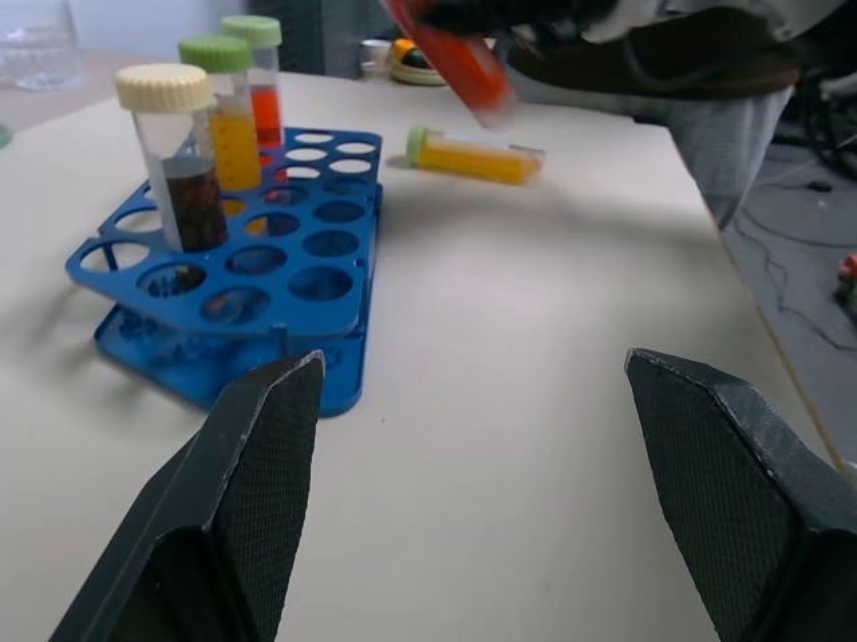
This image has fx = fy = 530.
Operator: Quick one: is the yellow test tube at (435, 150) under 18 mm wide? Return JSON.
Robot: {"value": false}
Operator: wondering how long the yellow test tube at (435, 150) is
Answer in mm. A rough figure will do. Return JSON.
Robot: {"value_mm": 118}
